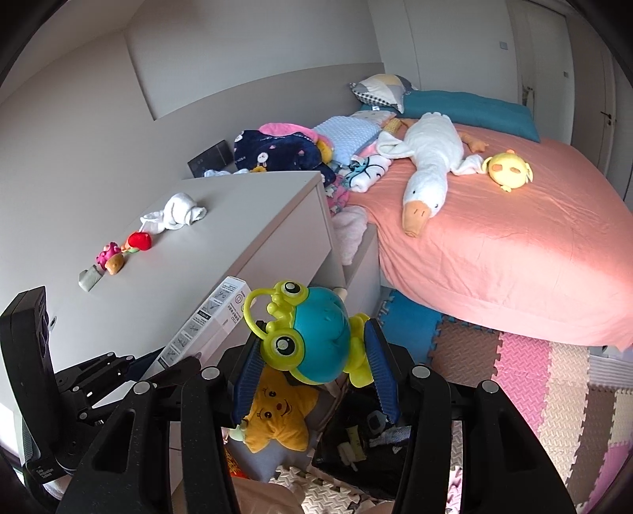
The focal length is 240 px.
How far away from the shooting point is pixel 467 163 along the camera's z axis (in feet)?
2.599

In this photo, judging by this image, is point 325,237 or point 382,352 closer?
point 382,352

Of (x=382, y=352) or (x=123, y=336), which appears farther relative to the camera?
(x=123, y=336)

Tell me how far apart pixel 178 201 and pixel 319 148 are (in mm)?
499

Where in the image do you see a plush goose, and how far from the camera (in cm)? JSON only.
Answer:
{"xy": [427, 178], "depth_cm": 66.2}

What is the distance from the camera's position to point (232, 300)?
0.612 ft

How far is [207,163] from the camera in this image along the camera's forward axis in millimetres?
697

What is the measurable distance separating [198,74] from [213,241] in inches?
26.74

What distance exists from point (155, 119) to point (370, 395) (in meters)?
1.073

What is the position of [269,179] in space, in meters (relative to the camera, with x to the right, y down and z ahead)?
(-0.088, -0.163, 0.432)

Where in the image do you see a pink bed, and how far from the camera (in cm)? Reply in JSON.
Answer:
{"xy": [495, 245], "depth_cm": 58.8}

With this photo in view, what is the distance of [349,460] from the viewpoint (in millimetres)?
592

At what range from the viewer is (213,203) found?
1.398 ft

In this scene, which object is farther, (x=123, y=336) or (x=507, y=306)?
(x=507, y=306)

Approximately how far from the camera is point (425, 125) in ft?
2.819

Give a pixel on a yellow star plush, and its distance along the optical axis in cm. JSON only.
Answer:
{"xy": [277, 419], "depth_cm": 70.4}

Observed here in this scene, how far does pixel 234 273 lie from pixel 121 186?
51.7 cm

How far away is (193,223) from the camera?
0.389 meters

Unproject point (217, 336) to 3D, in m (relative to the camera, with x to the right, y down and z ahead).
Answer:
(-0.080, 0.058, 0.181)

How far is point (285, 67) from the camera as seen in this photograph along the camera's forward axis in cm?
86.6

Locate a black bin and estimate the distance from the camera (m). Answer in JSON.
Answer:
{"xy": [356, 447], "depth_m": 0.622}
